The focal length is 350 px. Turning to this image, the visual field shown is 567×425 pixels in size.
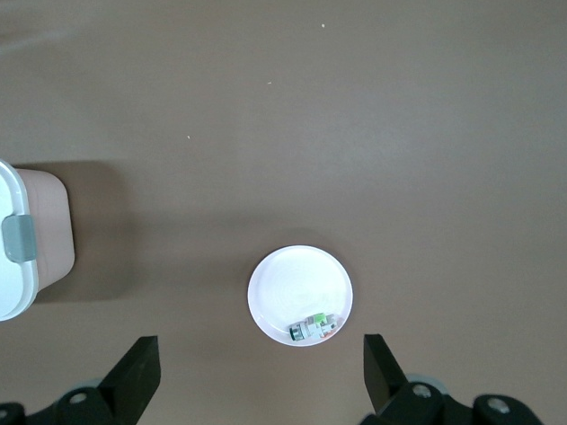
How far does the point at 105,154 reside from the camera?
613mm

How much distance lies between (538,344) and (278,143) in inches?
23.21

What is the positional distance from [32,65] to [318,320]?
2.190 feet

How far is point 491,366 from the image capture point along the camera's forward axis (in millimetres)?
625

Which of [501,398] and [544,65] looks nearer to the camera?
[501,398]

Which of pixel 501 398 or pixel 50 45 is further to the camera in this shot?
pixel 50 45

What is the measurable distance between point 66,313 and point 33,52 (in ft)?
1.54

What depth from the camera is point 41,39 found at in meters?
0.59

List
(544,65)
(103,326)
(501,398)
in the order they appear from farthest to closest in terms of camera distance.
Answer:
(103,326)
(544,65)
(501,398)

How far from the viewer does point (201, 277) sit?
0.63 meters

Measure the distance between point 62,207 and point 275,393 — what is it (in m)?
0.51

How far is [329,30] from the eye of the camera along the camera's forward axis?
0.58 m

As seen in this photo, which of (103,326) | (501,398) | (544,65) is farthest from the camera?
(103,326)

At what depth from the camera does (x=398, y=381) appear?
11.3 cm

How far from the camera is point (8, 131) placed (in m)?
0.62

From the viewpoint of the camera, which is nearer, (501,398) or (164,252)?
(501,398)

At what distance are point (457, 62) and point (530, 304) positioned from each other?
44.1 centimetres

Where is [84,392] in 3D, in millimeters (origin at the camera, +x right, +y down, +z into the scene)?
(-60, 55, 104)

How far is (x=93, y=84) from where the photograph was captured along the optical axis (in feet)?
1.97

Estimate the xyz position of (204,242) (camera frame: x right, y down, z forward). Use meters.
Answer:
(-0.142, 0.053, 0.623)

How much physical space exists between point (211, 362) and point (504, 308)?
0.54m

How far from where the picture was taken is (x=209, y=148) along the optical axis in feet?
1.99

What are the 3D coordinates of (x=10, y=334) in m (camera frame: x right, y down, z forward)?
(-0.522, 0.233, 0.658)
